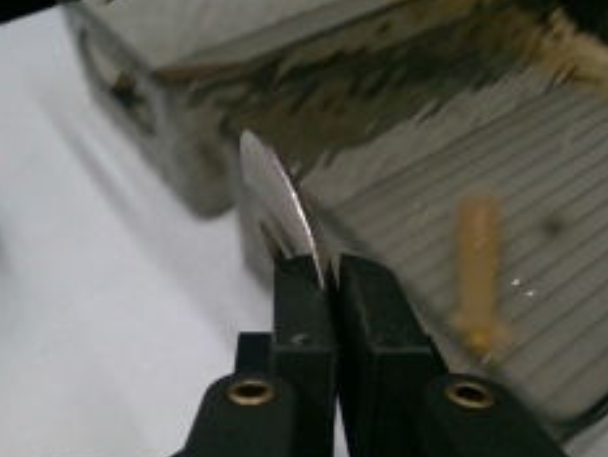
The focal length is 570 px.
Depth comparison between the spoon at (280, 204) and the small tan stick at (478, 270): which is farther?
small tan stick
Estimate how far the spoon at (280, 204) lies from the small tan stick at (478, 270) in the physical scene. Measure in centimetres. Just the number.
14.7
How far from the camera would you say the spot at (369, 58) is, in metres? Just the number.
0.260
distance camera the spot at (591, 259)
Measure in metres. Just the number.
0.260
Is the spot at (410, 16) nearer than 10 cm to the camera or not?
no
